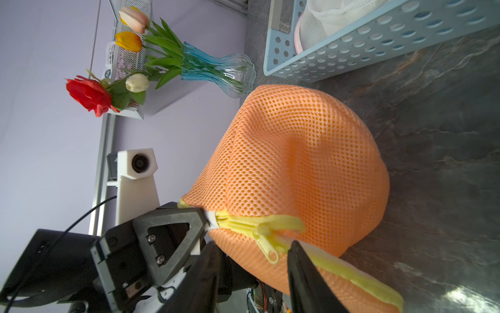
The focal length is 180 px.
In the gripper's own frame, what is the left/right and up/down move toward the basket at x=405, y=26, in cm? 11.2 to the right, 10.7 up
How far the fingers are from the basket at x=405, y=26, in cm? 18.0
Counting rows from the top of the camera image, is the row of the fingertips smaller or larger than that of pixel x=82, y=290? smaller
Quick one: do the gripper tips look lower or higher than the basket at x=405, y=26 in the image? lower
